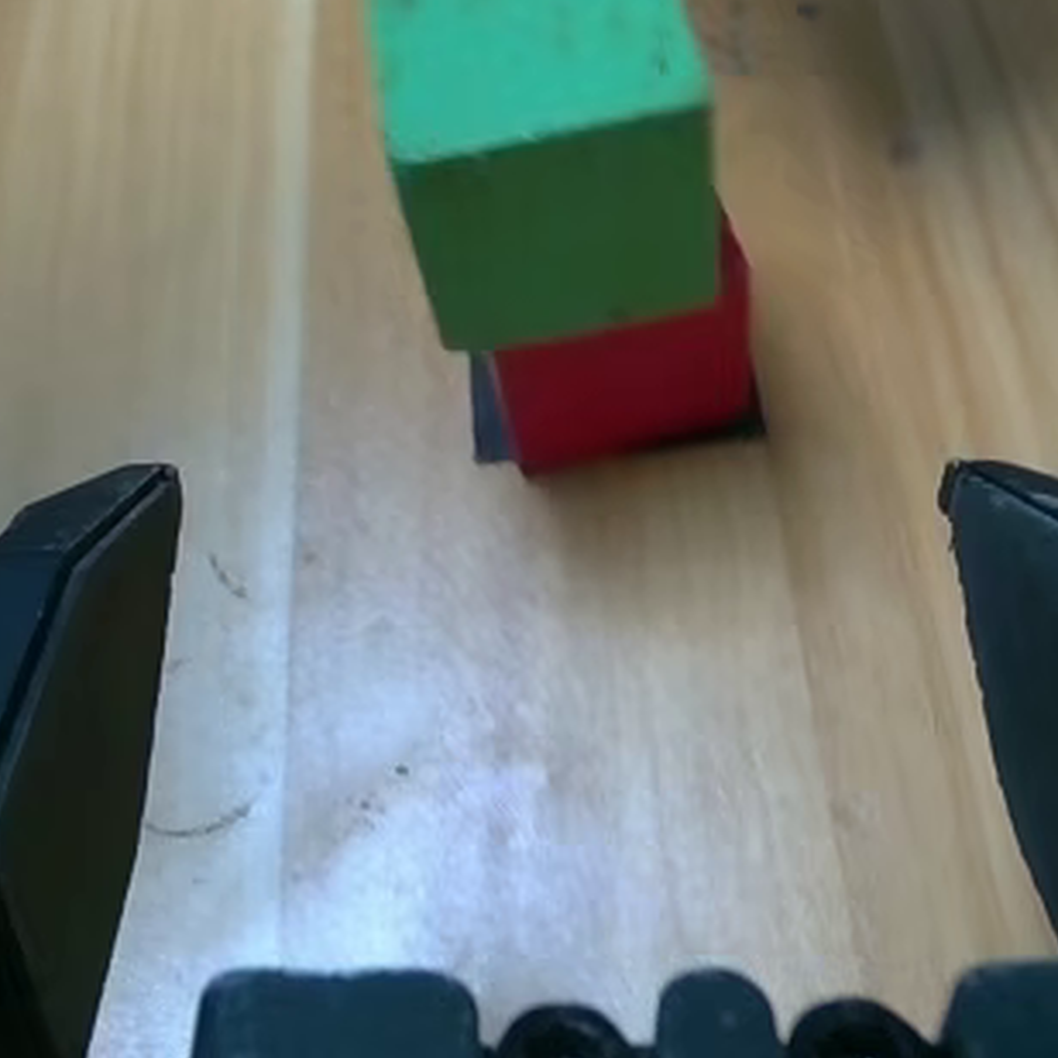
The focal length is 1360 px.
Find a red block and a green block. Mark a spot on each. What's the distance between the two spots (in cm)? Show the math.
Red block: pixel (671, 376), depth: about 21.5 cm
Green block: pixel (544, 80), depth: about 17.1 cm
Difference across the image: about 4.2 cm
Depth difference = 21.5 - 17.1 = 4.4 cm
Total distance = sqrt(difference across the image^2 + depth difference^2) = sqrt(4.2^2 + 4.4^2) = 6.1 cm
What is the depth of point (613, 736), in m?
0.202
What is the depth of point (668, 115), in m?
0.165
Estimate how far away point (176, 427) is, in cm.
24.7
